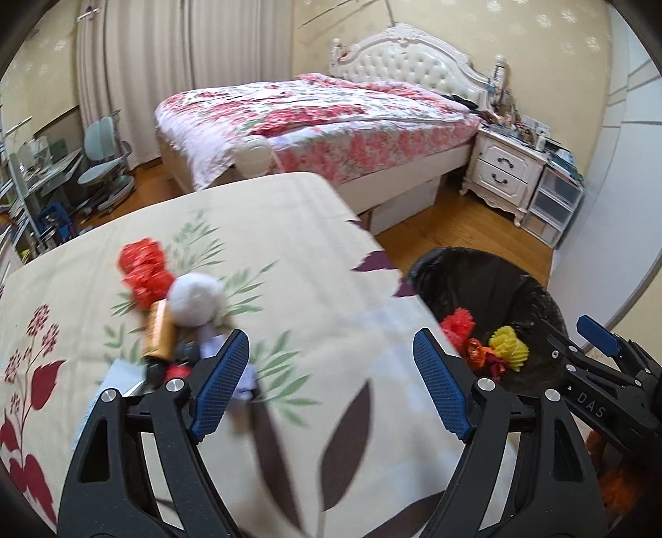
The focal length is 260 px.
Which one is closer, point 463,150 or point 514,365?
point 514,365

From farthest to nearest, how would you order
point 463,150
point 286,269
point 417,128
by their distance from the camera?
point 463,150, point 417,128, point 286,269

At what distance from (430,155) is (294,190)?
1081 millimetres

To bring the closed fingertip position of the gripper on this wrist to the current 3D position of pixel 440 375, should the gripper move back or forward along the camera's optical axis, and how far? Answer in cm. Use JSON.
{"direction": "back", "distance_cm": 4.8}

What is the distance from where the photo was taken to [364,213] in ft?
3.680

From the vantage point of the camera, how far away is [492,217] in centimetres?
156.3

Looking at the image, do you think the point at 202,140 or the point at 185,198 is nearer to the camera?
the point at 185,198

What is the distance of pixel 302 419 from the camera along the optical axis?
140 millimetres

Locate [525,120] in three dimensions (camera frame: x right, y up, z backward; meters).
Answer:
(1.524, 1.156, -1.318)

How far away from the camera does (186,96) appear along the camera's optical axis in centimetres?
132.2

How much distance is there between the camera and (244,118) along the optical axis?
0.637m

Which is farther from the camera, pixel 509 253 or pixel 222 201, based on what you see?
pixel 509 253

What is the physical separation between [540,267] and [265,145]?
1641mm

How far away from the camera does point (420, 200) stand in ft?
4.683

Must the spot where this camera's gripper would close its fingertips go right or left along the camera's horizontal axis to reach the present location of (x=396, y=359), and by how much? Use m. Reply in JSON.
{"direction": "right", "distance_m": 0.048}

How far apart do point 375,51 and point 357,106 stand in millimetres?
1892

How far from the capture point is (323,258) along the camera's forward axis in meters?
0.247

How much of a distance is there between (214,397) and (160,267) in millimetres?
171

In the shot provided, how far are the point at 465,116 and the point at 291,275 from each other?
1708 millimetres

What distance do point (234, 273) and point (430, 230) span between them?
134.7 cm

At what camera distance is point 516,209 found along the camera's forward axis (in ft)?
4.754

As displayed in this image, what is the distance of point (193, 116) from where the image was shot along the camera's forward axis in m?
0.857

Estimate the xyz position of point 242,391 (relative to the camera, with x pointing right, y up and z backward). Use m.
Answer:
(-0.056, -0.078, -0.140)

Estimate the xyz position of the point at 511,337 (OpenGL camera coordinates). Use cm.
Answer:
(28.0, -10.8, -31.7)

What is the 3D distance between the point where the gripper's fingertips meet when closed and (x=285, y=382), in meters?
0.059

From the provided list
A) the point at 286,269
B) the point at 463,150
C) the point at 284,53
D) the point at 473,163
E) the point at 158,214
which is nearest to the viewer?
the point at 286,269

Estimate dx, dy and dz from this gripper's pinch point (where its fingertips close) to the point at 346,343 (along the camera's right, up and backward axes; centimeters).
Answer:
(1.1, -2.1, -5.3)
